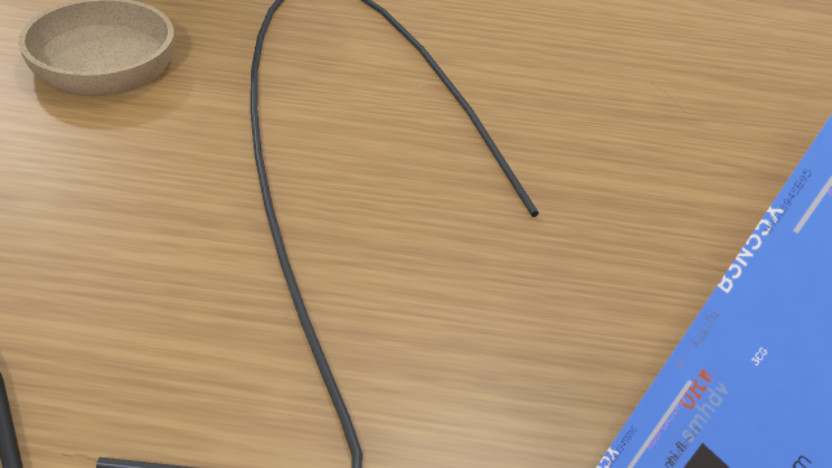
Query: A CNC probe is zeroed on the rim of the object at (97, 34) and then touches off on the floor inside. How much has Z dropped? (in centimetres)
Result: 1.1
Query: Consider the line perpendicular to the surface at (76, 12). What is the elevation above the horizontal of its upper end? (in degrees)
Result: 8
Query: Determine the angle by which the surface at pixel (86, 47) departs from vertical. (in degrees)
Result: 90
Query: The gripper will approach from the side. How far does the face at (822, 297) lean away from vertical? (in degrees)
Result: 16
